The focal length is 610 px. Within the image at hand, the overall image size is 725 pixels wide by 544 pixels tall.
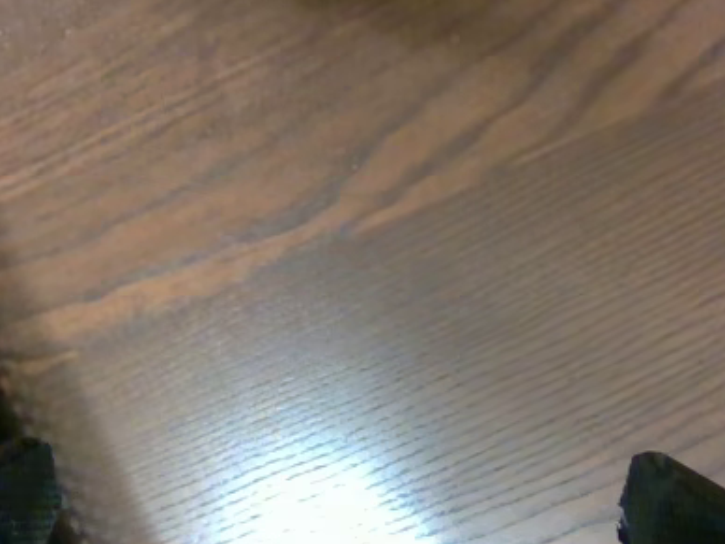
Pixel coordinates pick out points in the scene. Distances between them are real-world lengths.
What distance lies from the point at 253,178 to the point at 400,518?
0.170 meters

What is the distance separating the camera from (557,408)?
276 millimetres

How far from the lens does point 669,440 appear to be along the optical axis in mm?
276

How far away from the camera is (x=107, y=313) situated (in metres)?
0.274

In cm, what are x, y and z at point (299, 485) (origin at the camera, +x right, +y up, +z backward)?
(-2.9, -9.9, -28.0)

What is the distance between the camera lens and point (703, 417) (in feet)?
0.903

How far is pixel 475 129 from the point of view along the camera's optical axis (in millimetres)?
265

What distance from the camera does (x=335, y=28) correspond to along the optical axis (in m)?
0.261

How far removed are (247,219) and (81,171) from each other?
7.9cm

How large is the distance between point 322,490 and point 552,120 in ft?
0.640

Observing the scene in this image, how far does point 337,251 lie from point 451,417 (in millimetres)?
91

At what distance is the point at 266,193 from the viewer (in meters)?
0.268

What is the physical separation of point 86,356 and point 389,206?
0.156 meters

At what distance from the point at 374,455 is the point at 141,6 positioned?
0.226 metres

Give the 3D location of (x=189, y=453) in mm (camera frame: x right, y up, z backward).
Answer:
(-81, -85, -279)

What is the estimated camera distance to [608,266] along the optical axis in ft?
0.886

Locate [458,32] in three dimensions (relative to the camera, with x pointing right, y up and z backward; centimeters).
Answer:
(4.1, 10.3, -26.1)

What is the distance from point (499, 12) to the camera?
260 mm
